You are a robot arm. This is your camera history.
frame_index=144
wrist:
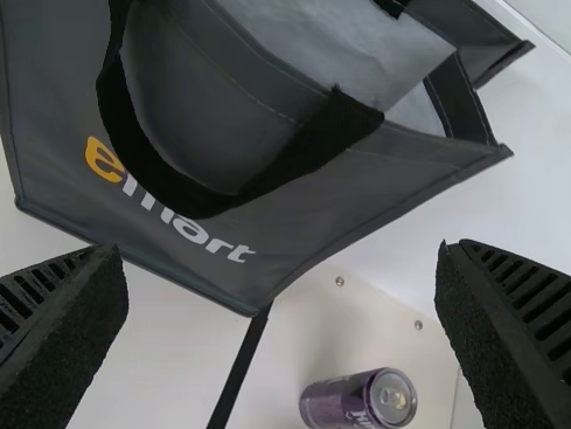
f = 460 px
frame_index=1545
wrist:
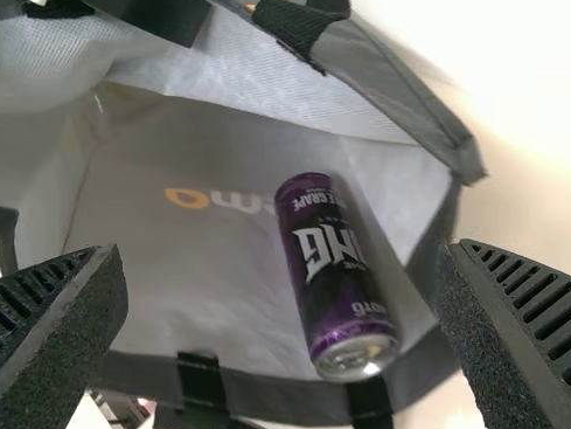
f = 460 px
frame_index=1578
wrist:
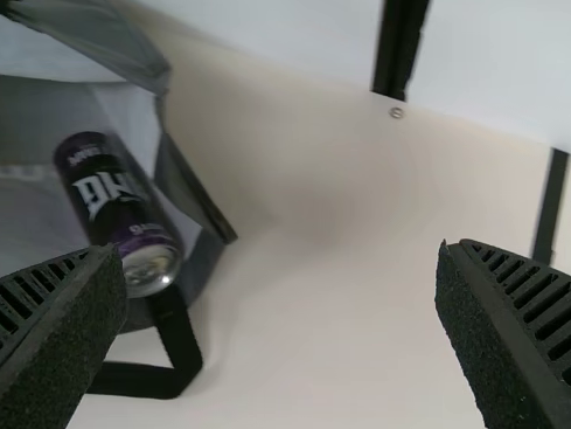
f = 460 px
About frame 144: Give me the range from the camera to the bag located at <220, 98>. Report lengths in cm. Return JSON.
{"result_cm": 23.2}
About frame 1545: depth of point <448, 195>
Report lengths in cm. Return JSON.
{"result_cm": 19.6}
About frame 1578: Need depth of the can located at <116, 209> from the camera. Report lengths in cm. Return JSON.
{"result_cm": 35.3}
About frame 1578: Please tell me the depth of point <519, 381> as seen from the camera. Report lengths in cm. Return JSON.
{"result_cm": 6.8}
